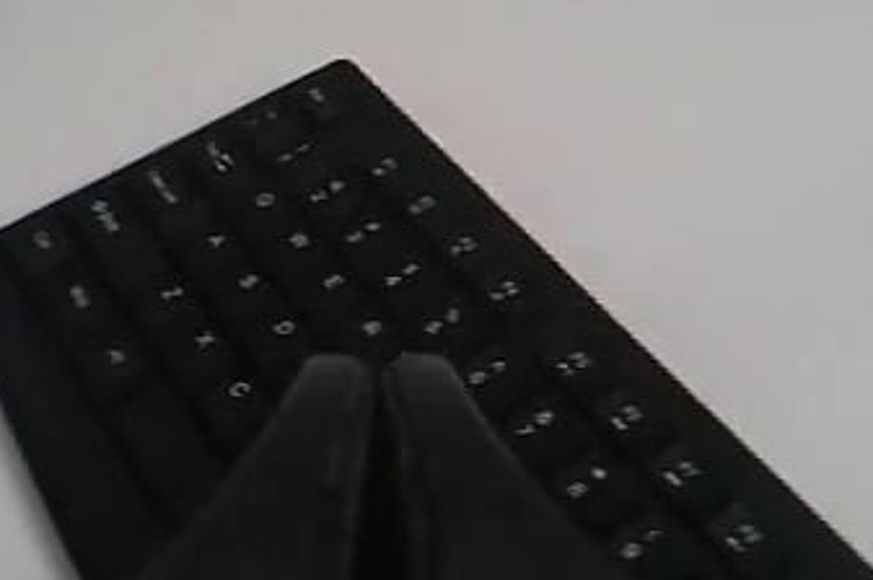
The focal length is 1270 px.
**Question:** How far away along the pointing direction is the keyboard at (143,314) from the gripper fingertips in centimetres? Answer in a sentence.
**Answer:** The approach-axis offset between the TCP and the keyboard is 20.7 centimetres.

**Question:** Is the robot's tool lined up with the keyboard, allowing 4.7 centimetres of error? (Y/N)
**Answer:** N

